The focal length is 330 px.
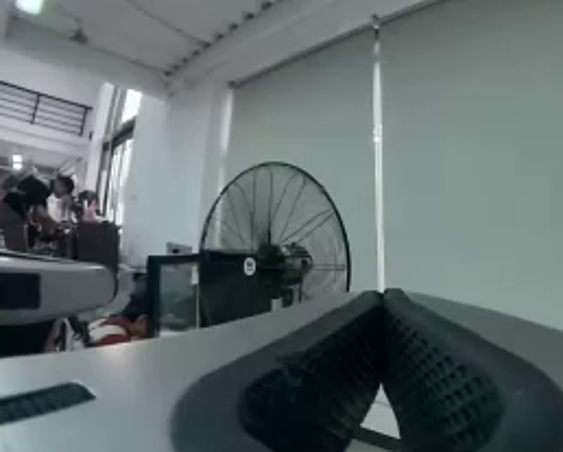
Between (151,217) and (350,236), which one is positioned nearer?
(350,236)

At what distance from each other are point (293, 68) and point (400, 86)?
1.22 m

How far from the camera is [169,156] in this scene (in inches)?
172.31

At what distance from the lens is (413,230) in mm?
1919

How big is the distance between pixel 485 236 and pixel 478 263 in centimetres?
14.9

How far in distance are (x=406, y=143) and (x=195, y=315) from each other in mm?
1629

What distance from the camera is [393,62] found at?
79.13 inches

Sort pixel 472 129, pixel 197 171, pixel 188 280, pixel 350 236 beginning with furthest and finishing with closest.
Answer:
pixel 197 171
pixel 350 236
pixel 188 280
pixel 472 129

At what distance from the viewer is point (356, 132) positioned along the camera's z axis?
88.84 inches

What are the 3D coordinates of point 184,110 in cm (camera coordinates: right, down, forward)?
(-128.9, -140.2, 415.2)

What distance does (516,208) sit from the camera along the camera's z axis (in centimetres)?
144.8

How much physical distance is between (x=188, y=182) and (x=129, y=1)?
6.558 ft

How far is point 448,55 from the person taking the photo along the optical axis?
1.70m

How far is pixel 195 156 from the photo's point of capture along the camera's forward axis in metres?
3.79

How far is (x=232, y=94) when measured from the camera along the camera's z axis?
3617 mm

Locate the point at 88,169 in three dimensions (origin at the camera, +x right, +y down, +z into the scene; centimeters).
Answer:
(-522.8, -124.5, 880.5)

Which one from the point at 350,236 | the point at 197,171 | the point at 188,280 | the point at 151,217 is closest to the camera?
the point at 188,280

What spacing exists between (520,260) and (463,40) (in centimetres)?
137.9

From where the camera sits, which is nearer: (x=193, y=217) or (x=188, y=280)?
(x=188, y=280)

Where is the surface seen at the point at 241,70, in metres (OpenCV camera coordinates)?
(-0.497, -1.613, 3.361)

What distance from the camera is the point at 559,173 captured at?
1.26 m

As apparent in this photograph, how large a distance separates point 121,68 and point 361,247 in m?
3.95
